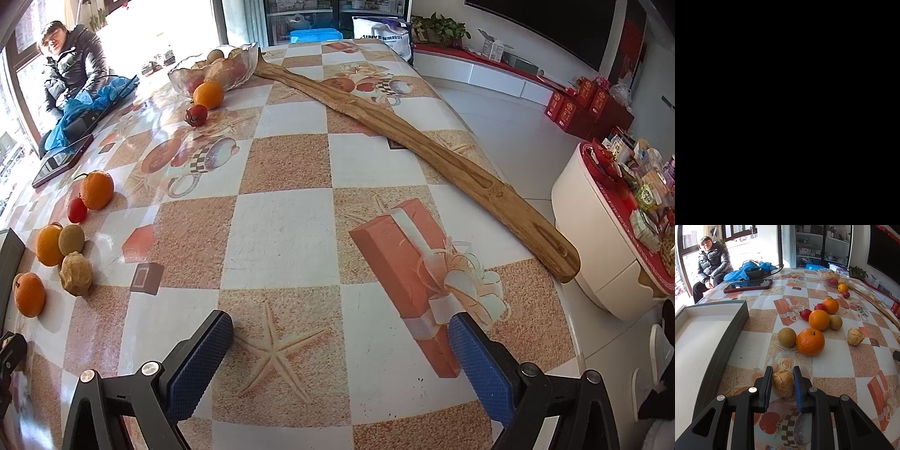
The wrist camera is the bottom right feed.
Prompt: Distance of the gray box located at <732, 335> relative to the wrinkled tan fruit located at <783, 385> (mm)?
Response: 98 mm

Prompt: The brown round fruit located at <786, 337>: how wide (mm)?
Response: 26 mm

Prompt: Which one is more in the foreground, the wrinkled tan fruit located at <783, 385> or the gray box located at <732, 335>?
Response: the wrinkled tan fruit

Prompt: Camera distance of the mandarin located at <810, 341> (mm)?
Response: 123 mm

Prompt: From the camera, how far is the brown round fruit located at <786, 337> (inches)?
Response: 5.4 in

